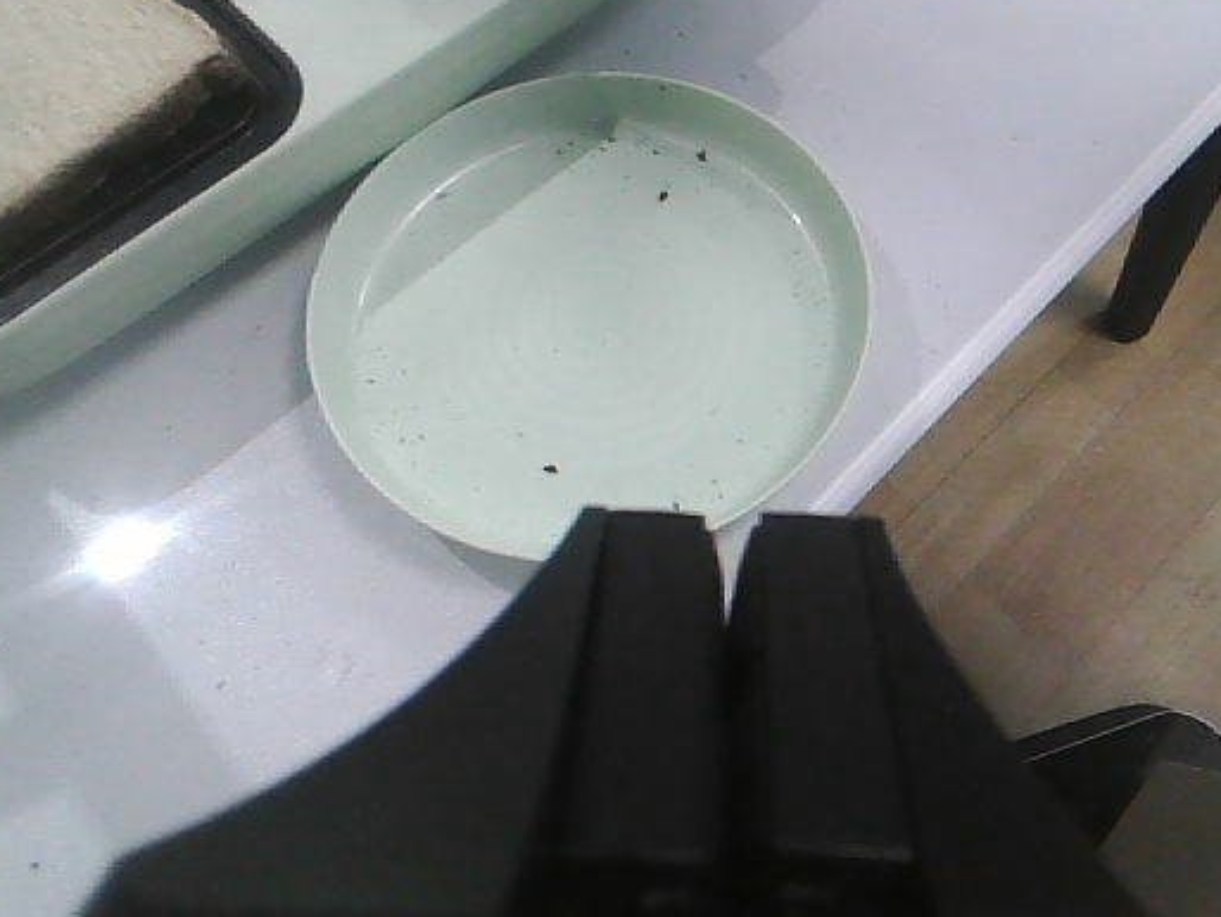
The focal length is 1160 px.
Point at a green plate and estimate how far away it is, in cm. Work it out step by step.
Pixel: (592, 295)
Endpoints: (311, 359), (865, 261)
Apparent size = √((865 − 311)² + (359 − 261)²) = 563 px
Actual size ≈ 18.4 cm
Distance = focal length × actual size ÷ apparent size = 1160 × 18.4 ÷ 563 = 37.9 cm
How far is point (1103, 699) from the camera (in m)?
1.10
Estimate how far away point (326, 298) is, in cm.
38.6
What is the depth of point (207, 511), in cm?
37.0
